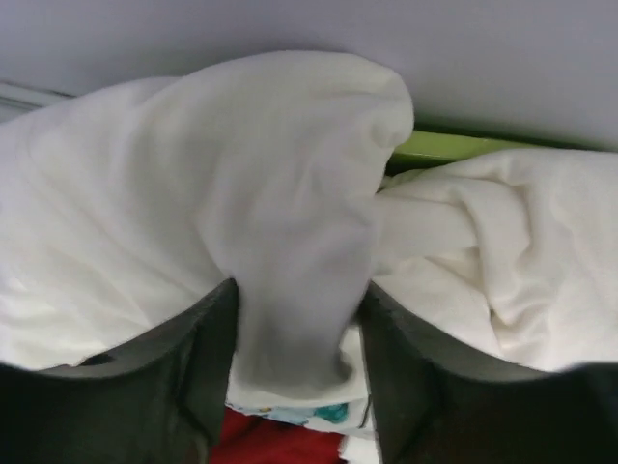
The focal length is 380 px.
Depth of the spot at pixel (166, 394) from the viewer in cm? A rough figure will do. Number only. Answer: 7
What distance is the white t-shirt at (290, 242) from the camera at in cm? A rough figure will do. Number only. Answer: 13
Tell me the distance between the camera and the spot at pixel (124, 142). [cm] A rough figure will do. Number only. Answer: 14
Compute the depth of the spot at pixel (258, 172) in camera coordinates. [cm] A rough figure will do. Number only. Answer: 13
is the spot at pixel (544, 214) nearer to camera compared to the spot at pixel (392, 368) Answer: no
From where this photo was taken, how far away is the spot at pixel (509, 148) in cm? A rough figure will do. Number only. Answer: 14
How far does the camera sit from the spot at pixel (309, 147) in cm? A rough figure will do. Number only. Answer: 12
